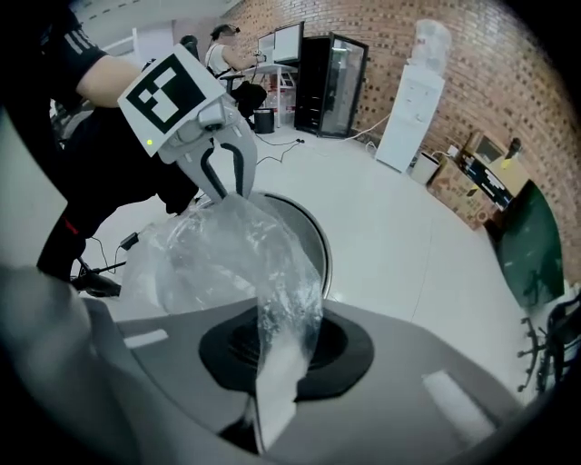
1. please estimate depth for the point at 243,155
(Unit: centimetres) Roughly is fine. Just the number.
16
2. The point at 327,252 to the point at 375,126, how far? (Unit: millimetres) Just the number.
1742
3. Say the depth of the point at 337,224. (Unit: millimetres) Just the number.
588
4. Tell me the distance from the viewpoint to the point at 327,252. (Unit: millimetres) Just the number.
166
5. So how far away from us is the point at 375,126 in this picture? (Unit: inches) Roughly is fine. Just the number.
45
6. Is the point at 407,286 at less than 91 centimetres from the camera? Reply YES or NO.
YES
